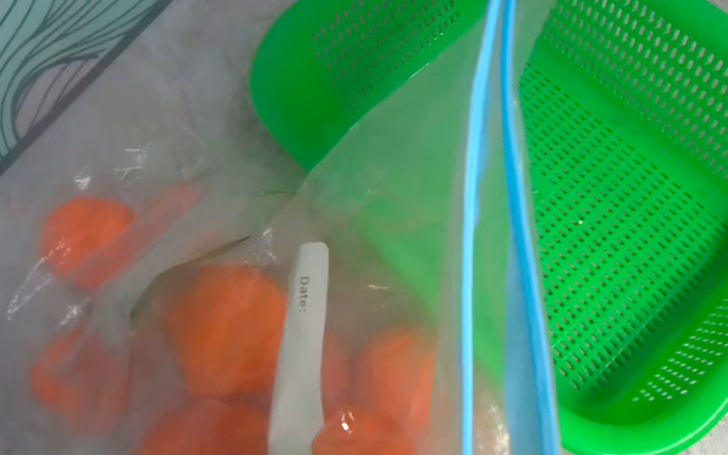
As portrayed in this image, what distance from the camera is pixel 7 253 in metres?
0.506

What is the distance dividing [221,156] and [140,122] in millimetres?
91

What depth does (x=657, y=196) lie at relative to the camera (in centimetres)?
36.6

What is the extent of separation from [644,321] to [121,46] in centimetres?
57.0

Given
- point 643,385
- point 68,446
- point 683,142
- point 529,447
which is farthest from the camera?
point 68,446

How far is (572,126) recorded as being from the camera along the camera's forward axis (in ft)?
1.348

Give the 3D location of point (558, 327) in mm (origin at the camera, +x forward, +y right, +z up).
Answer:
(346, 143, -68)

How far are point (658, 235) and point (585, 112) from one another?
0.392ft

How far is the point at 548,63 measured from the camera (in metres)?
0.443

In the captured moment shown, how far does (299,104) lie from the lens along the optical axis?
41.3 centimetres

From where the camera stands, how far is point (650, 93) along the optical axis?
0.373 metres

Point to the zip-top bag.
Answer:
[299, 398]

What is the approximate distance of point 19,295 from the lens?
19.04 inches

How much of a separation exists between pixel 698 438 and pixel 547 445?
19.5 centimetres

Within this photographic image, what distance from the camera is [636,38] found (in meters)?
0.363

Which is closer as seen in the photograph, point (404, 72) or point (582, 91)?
point (582, 91)

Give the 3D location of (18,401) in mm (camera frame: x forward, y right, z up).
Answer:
(439, -259, -129)
